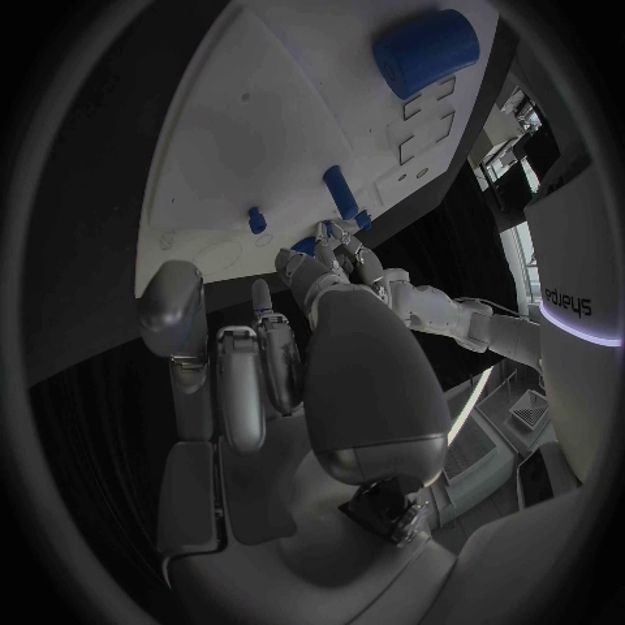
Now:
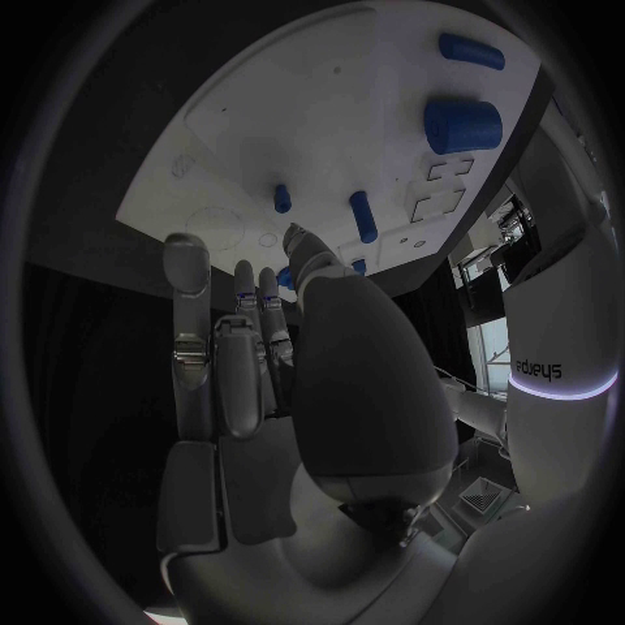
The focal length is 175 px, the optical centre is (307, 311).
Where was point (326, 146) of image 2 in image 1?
[275, 158]
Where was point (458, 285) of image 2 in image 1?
[484, 187]
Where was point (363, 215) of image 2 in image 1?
[339, 193]
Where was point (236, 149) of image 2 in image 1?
[199, 212]
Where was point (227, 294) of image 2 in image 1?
[249, 289]
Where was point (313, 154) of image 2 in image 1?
[267, 171]
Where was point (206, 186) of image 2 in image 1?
[193, 239]
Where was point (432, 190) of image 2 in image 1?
[414, 126]
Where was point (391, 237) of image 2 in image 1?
[386, 180]
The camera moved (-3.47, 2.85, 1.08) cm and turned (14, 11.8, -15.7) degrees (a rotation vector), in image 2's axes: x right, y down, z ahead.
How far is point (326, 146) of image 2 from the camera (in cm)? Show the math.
Same point in image 1: (275, 158)
Lens distortion: too large to triangulate
Depth ≈ 9.6 cm
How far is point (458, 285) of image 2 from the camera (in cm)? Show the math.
Same point in image 1: (484, 187)
Lens distortion: too large to triangulate
Depth ≈ 120.2 cm
